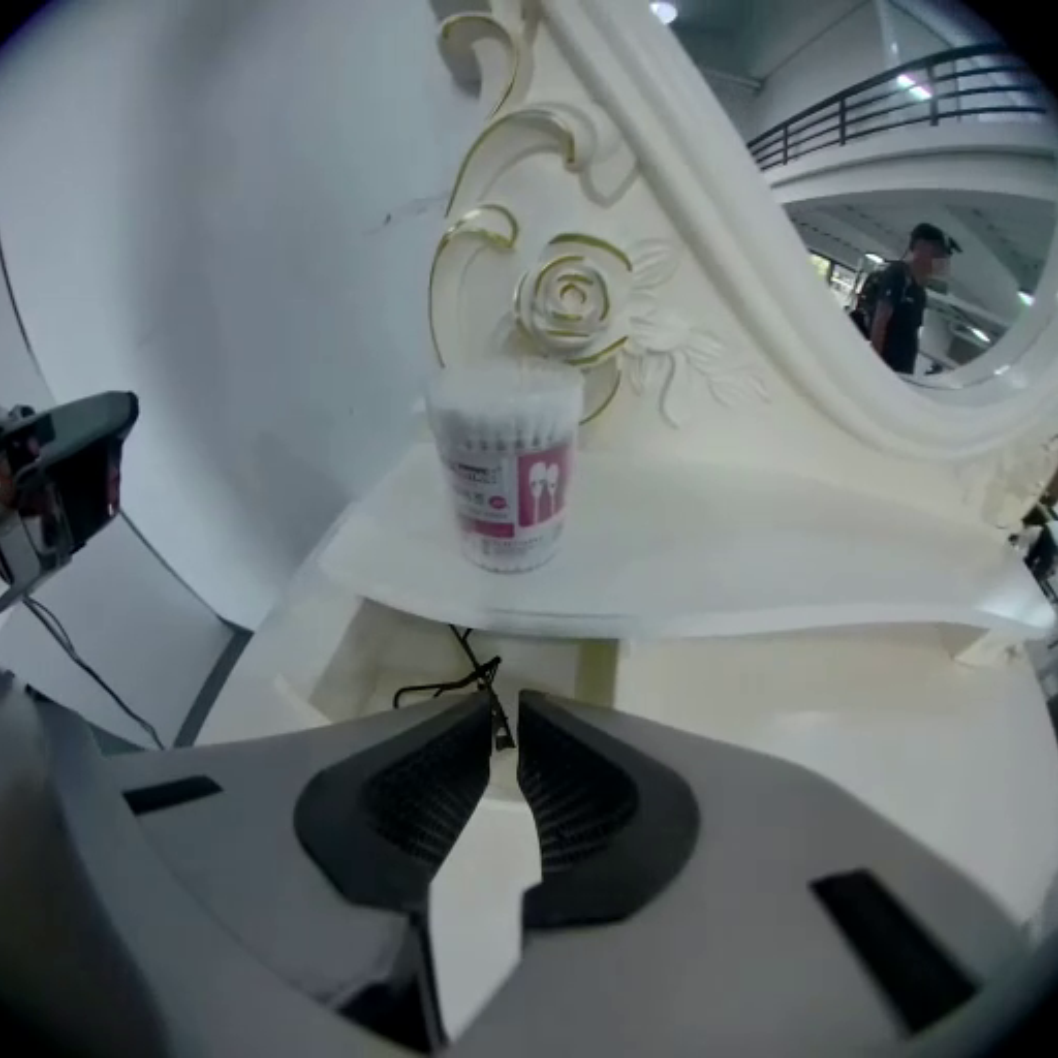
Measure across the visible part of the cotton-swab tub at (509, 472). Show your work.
Physical size ≈ 4.6 cm
Edges: (443, 464), (571, 464)
Size in the image = 571 - 443 = 128 px
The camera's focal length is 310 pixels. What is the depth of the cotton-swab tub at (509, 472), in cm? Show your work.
Distance = focal length × physical size / size in the image = 310 × 4.6 / 128 = 11.1 cm
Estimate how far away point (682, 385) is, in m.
0.165
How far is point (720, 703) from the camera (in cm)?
17.3
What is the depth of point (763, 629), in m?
0.119
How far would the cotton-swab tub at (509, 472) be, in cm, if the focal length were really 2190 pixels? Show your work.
Distance = focal length × physical size / size in the image = 2190 × 4.6 / 128 = 78.7 cm
